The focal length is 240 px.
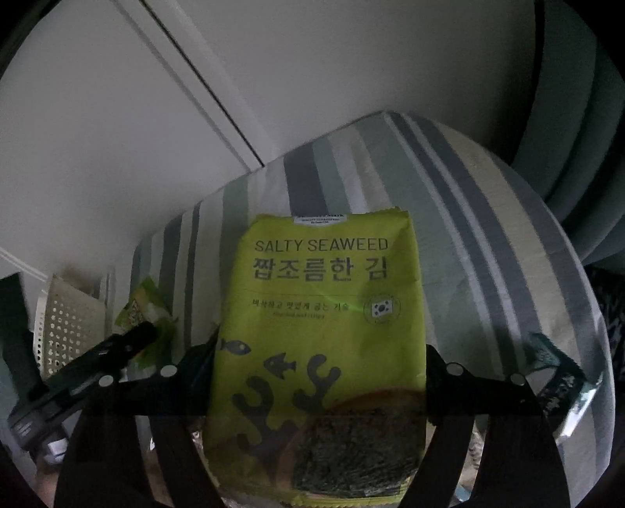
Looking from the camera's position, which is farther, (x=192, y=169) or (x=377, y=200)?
(x=192, y=169)

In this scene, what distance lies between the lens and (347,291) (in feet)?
0.315

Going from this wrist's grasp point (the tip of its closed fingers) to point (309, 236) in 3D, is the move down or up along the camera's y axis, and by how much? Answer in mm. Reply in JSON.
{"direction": "up", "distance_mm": 46}

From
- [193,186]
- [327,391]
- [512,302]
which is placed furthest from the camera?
[193,186]

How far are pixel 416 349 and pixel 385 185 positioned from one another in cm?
15.2

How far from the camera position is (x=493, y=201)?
155mm

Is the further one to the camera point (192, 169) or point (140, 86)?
point (192, 169)

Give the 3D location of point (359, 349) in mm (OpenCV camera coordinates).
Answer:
(17, 33, 80)

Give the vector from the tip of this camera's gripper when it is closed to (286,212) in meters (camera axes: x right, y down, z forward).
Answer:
(-0.024, -0.076, 0.083)

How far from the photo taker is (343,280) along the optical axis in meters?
0.099

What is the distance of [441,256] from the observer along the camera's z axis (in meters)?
0.154

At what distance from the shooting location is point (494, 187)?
15.9 centimetres

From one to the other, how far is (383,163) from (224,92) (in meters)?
0.182

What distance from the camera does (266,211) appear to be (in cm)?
22.0

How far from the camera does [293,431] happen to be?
0.065m

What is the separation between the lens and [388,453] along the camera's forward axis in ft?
0.181

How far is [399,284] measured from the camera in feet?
0.304

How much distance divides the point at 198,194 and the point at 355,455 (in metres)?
0.314

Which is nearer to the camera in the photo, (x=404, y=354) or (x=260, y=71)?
(x=404, y=354)

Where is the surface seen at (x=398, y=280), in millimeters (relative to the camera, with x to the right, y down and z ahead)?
(35, 10, 94)

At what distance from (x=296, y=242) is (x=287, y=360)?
55 millimetres

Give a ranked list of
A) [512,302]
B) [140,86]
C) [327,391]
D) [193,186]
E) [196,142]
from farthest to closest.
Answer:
[193,186] > [196,142] > [140,86] > [512,302] > [327,391]

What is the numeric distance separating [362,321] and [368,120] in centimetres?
23.7

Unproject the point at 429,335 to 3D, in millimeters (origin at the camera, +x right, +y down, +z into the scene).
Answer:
(75, 51, 136)

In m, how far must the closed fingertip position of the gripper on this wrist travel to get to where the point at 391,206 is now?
0.112

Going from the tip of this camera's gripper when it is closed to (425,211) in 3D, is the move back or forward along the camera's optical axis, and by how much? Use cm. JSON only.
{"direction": "forward", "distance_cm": 4.3}

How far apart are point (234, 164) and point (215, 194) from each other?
0.049 meters
